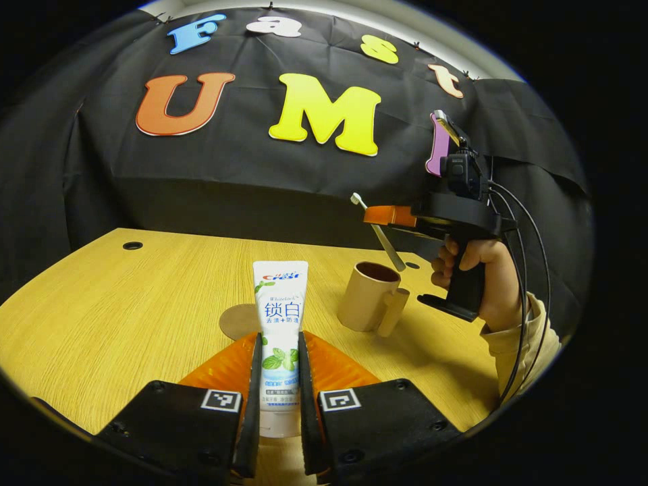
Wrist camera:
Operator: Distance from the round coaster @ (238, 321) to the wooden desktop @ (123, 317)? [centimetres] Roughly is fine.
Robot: 16 centimetres
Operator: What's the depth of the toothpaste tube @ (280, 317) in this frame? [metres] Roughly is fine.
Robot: 0.13 metres
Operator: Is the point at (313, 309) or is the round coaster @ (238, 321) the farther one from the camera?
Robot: The point at (313, 309)
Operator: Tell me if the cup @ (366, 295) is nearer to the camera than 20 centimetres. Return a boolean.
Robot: False
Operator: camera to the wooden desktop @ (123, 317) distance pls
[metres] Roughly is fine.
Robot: 0.16 metres
